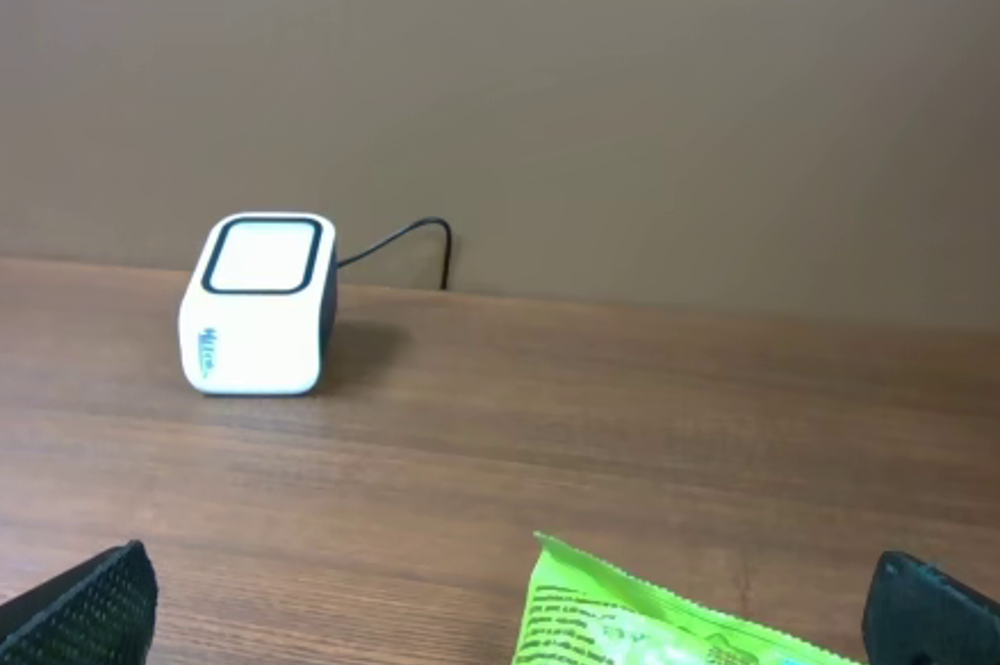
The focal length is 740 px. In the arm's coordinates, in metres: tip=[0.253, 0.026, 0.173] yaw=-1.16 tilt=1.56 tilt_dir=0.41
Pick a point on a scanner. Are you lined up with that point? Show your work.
Scanner: pixel (263, 306)
Going straight down, the gripper lands: below the picture
Offset right in the picture ≈ -0.153 m
Offset up in the picture ≈ 0.353 m
Picture right, in the arm's axes = (cos(yaw), sin(yaw)) = (cos(-1.16), sin(-1.16)) = (0.399, -0.917)
Picture up, in the arm's axes = (-sin(yaw), cos(yaw)) = (0.917, 0.399)
Move = offset right * picture right + offset up * picture up = -0.153 * (0.399, -0.917) + 0.353 * (0.917, 0.399) = (0.263, 0.281) m
Target = tip + move = (0.253, 0.026) + (0.263, 0.281) = (0.516, 0.307) m
Length of the move = sqrt(0.263^2 + 0.281^2) = 0.385 m
Lined up (within 0.02 m)? 0.385 >= 0.02, so no
